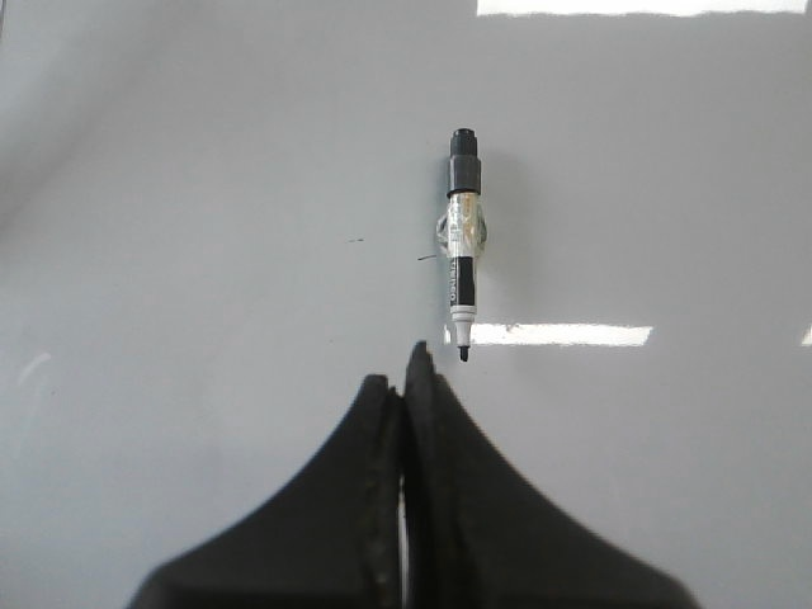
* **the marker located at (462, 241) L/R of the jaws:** right
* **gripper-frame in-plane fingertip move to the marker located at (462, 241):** right by 3.5 centimeters, then down by 3.1 centimeters
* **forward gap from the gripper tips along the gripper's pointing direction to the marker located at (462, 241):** 23.7 centimeters
